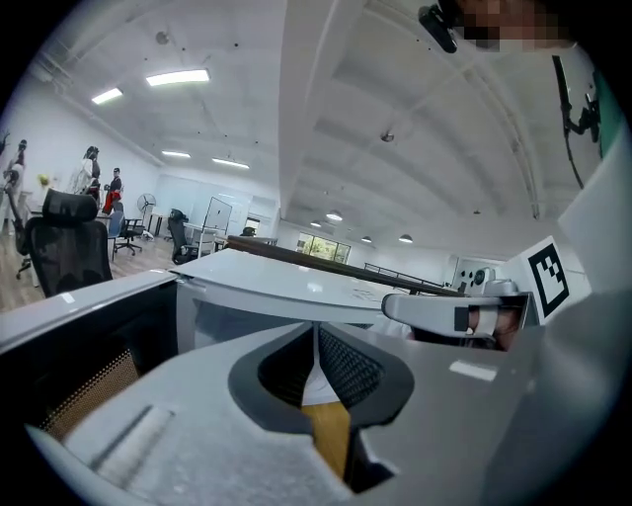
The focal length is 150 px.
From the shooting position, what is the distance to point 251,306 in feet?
0.538

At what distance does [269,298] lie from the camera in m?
0.170

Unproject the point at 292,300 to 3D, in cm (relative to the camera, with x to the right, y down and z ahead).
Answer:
(-2.9, 6.1, 17.6)

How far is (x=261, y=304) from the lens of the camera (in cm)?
16.8

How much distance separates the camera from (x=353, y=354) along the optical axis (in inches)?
2.79

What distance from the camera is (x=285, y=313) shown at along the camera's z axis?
174mm

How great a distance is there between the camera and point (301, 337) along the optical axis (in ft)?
0.301

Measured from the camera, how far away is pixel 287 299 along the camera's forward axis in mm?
175

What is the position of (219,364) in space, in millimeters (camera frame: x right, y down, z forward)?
(-43, 50, 50)

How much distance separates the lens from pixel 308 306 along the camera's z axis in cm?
17.9

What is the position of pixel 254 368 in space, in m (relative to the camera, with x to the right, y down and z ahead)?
(-0.027, 0.051, 0.053)

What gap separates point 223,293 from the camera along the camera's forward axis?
155 mm
